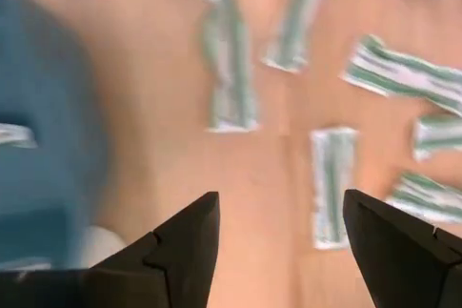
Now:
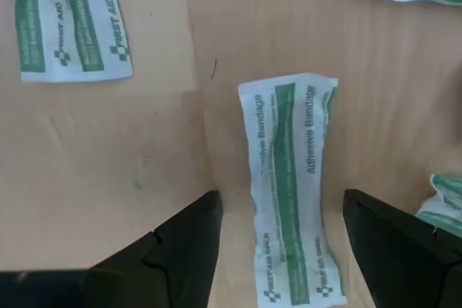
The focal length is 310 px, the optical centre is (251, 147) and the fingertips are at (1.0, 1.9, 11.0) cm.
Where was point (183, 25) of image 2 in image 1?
[285, 106]
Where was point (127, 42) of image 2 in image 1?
[257, 113]
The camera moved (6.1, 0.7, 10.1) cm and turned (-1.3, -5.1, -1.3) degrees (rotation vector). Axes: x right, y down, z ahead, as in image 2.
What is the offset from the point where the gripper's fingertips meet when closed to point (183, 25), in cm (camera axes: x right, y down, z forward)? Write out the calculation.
Same point in image 1: (285, 106)
Lens distortion: small
With the camera's turn undone = (285, 106) rotated by (1.3, 5.1, 1.3) degrees = (314, 99)
Parallax in x = 314 − 183 = 131 px
Pixels from centre = 314 − 251 = 63 px
Depth = (focal length × move right − pixels from centre × move ahead) ÷ parallax = (310 × 6.1 − 63 × 10.1) ÷ 131 = (1891 − 636.3) ÷ 131 = 1254.7 ÷ 131 = 9.6 cm
Right of the camera = (x − centre x) × depth ÷ focal length = (183 − 251) × 9.6 ÷ 310 = -2.1 cm
Down from the camera = (y − centre y) × depth ÷ focal length = (25 − 147) × 9.6 ÷ 310 = -3.8 cm
Offset = (right, down, depth) − fingertips = (-2.1, -3.8, 9.6) − (1.0, 1.9, 11.0) = (-3.1, -5.7, -1.4) cm
Between the fingers? no
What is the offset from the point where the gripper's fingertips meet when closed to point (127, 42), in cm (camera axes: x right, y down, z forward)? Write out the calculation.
Same point in image 1: (257, 113)
Lens distortion: small
With the camera's turn undone = (257, 113) rotated by (1.3, 5.1, 1.3) degrees = (286, 106)
Parallax in x = 286 − 127 = 159 px
Pixels from centre = 286 − 251 = 35 px
Depth = (focal length × move right − pixels from centre × move ahead) ÷ parallax = (310 × 6.1 − 35 × 10.1) ÷ 159 = (1891 − 353.5) ÷ 159 = 1537.5 ÷ 159 = 9.7 cm
Right of the camera = (x − centre x) × depth ÷ focal length = (127 − 251) × 9.7 ÷ 310 = -3.9 cm
Down from the camera = (y − centre y) × depth ÷ focal length = (42 − 147) × 9.7 ÷ 310 = -3.3 cm
Offset = (right, down, depth) − fingertips = (-3.9, -3.3, 9.7) − (1.0, 1.9, 11.0) = (-4.9, -5.2, -1.3) cm
Between the fingers? no
